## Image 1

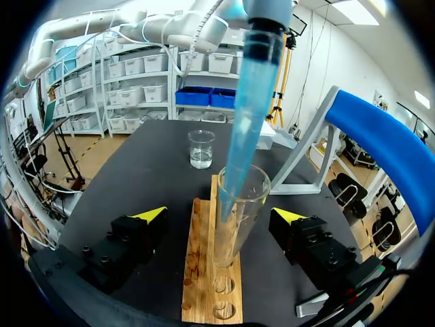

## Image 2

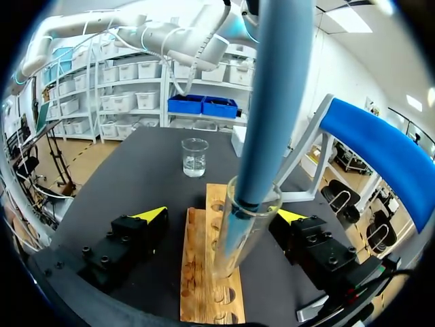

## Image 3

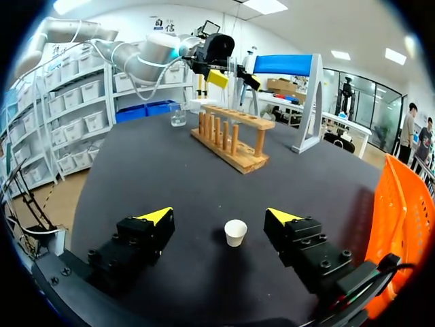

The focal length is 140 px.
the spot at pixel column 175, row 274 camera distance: 0.3 ft
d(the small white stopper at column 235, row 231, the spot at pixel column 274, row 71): 1.4 ft
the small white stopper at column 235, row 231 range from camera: 0.4 ft
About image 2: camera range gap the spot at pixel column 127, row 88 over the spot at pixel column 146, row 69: 1.4 ft
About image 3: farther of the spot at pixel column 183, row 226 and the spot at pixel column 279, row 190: the spot at pixel column 279, row 190
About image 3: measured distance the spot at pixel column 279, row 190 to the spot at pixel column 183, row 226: 0.5 ft
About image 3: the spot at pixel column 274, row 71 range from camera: 1.2 ft
